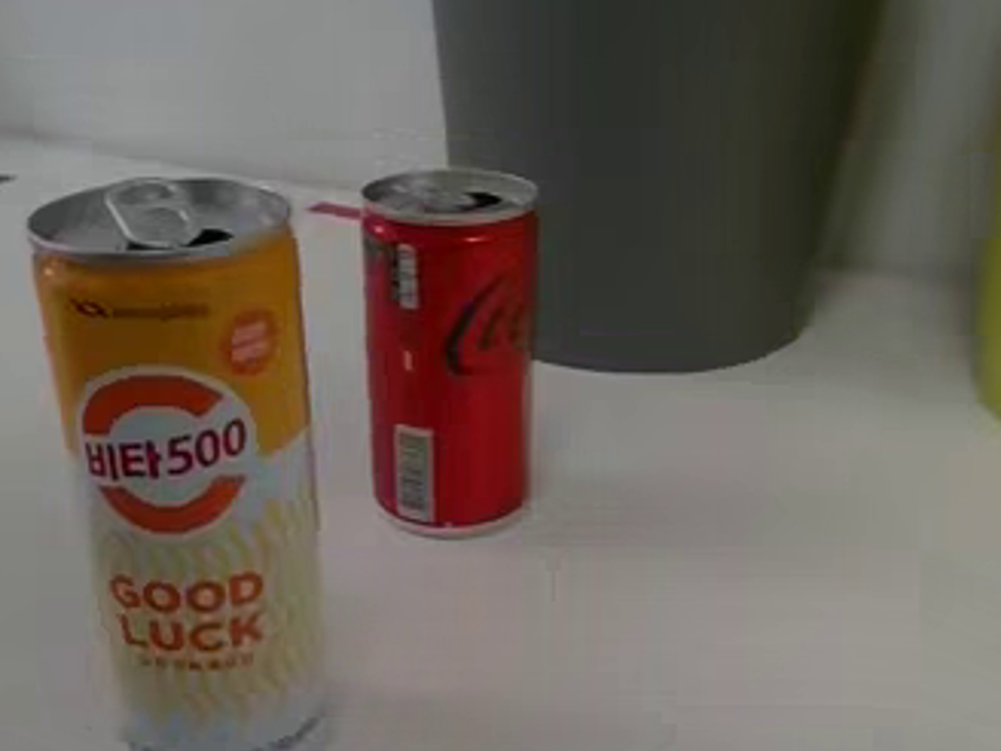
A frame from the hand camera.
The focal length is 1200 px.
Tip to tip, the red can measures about 11.3 centimeters.
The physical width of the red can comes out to 5.0 centimeters.
